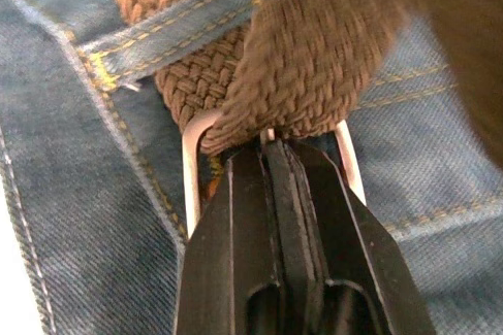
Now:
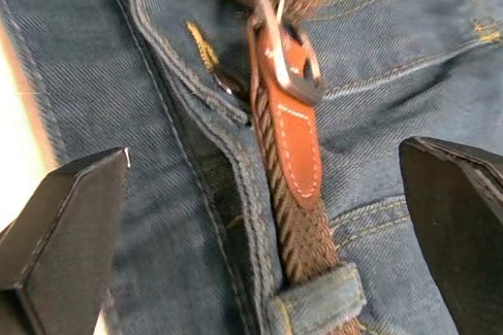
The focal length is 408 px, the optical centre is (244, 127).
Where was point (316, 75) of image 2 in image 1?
moved
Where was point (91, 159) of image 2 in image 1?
on the gripper
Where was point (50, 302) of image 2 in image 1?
on the gripper
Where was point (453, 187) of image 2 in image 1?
on the gripper
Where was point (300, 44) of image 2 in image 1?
moved
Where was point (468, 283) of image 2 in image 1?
on the gripper
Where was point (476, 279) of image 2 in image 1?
on the gripper
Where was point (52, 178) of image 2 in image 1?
on the gripper
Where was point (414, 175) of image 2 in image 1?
on the gripper
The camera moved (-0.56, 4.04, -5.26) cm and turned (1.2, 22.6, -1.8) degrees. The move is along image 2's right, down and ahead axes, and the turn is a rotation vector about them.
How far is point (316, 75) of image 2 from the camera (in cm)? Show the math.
Match in image 1: it moved, so can't triangulate
Depth ~ 12.4 cm
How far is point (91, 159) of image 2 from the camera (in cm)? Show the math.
Match in image 1: it moves with the camera, so can't triangulate
Depth ~ 8.9 cm
